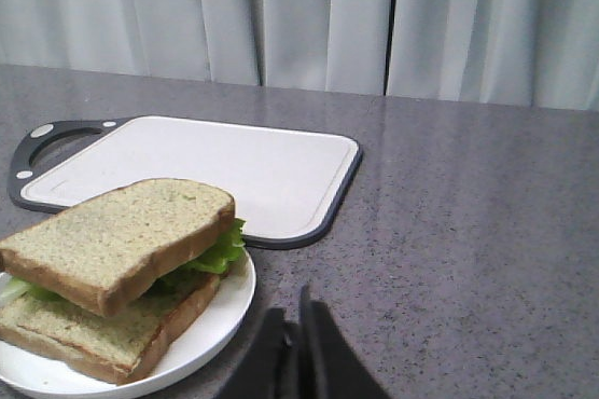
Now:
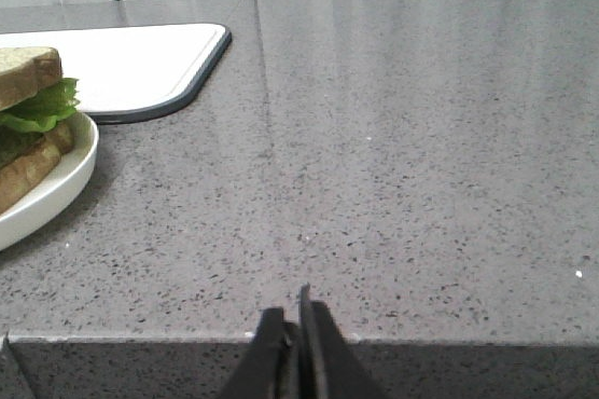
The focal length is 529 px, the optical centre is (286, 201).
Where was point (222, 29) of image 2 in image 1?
[355, 146]
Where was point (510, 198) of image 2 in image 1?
out of view
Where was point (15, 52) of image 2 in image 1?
[200, 192]
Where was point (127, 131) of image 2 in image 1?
[271, 258]
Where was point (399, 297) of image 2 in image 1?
out of view
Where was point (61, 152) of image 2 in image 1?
[220, 279]
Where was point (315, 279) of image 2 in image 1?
out of view
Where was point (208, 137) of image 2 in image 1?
[340, 282]
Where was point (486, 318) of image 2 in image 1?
out of view
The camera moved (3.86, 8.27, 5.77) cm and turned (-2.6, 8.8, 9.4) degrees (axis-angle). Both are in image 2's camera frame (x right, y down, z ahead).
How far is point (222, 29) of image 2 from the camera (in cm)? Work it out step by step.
In image 1: (355, 146)
Lens distortion: small
Without the rotation = (355, 146) rotated by (2.6, -8.8, -9.4) degrees = (262, 118)
Parallax in y = 118 − 29 = 89 px
Pixels from centre = 118 − 201 = -83 px
Depth = (focal length × move down − pixels from centre × move ahead) / parallax = (529 × 8.27 − (-83) × 5.77) / 89 = (4374.83 − (-478.91)) / 89 = 4853.74 / 89 = 54.5 cm
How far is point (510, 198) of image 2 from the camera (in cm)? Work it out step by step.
In image 1: out of view, so can't triangulate
Depth ≈ 26.1 cm
